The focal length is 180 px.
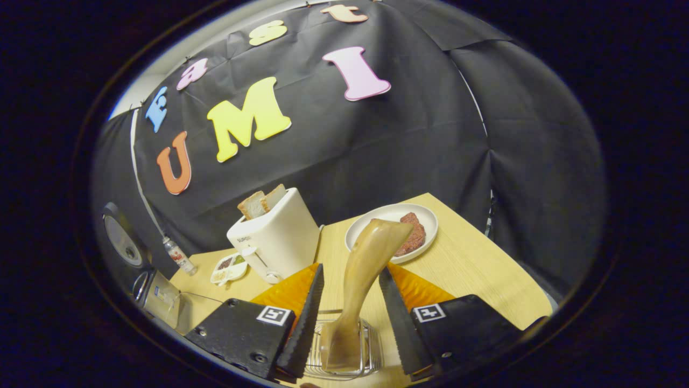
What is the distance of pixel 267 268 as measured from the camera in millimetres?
287

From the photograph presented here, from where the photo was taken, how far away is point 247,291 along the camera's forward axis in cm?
30.2

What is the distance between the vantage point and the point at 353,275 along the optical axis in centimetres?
10.3

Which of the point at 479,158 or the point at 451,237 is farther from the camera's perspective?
the point at 479,158

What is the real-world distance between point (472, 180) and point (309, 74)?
30.90 inches

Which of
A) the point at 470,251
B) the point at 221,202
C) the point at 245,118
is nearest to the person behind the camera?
the point at 470,251

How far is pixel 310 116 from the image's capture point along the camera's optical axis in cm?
51.0

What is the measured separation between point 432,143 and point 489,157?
12.31 inches

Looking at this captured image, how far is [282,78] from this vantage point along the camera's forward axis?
1.517 ft

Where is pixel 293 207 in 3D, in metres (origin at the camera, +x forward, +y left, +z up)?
(0.360, 0.107, -0.025)

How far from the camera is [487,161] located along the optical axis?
53.5cm

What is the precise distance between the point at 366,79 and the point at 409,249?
22.35 inches

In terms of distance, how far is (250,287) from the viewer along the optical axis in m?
0.315

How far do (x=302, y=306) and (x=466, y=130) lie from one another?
2.429 feet

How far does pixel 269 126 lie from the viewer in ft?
1.726

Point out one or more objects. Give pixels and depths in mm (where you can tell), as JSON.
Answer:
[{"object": "wire chopstick holder", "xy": [371, 350]}, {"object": "wooden spoon", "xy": [360, 280], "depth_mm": 102}]

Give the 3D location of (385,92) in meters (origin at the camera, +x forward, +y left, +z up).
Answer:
(0.467, -0.140, 0.395)

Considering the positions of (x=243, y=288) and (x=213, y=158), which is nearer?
(x=243, y=288)
